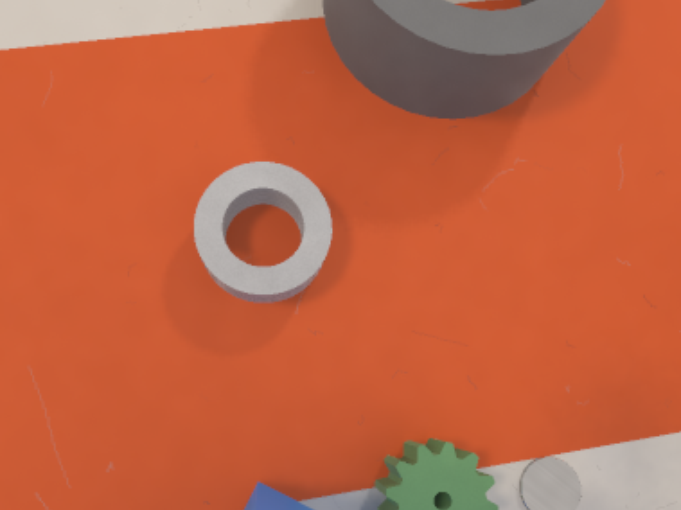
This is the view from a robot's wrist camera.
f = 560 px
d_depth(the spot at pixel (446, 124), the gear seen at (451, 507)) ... 62 millimeters
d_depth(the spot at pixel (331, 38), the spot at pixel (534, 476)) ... 38 millimeters
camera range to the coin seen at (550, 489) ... 225 millimeters
